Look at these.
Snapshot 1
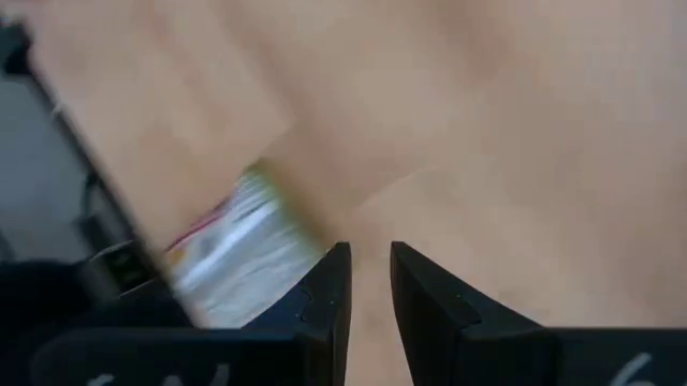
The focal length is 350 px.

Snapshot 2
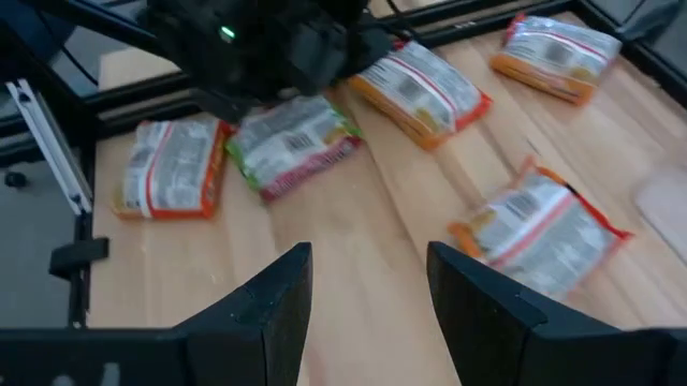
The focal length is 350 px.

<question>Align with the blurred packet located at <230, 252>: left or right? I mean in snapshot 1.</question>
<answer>Left</answer>
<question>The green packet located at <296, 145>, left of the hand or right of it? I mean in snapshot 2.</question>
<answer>Left</answer>
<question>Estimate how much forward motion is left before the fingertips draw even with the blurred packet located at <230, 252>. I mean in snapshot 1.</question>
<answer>0.115 m</answer>
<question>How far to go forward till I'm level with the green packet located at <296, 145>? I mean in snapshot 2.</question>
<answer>0.286 m</answer>
